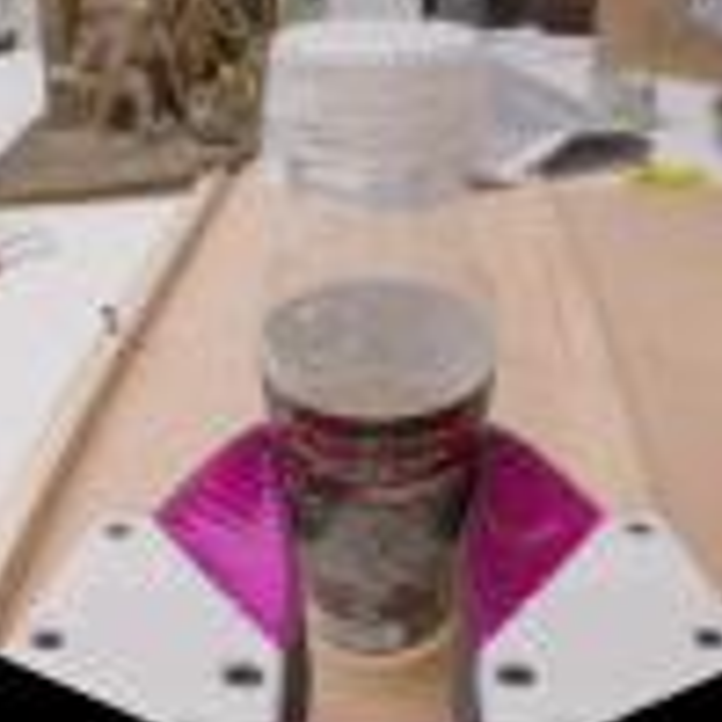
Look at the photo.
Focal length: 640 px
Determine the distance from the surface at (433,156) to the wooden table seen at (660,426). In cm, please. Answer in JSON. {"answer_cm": 27.9}
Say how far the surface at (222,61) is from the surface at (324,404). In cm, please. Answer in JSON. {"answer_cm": 72.6}
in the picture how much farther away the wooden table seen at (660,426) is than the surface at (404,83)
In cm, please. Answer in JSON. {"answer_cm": 23.4}
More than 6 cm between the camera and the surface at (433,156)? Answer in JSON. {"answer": true}
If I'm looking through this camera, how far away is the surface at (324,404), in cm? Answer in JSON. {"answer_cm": 11.0}
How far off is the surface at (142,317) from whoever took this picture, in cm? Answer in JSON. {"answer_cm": 38.4}
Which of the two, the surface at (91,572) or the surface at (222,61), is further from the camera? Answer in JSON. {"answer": "surface at (222,61)"}
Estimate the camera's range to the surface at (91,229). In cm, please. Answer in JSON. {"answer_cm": 50.0}
